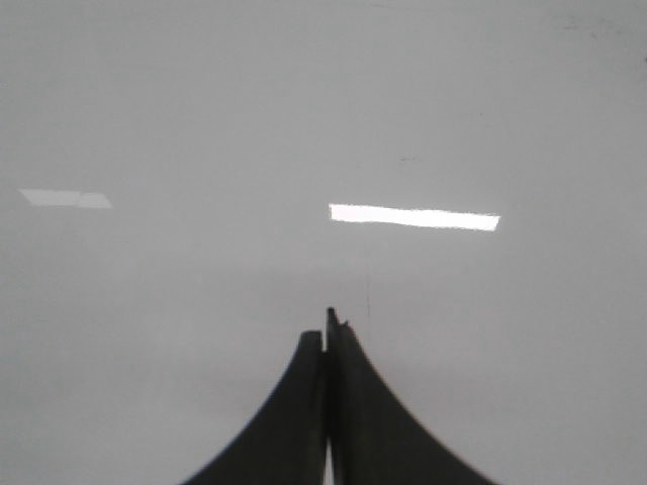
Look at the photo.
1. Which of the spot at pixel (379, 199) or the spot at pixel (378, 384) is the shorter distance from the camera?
spot at pixel (378, 384)
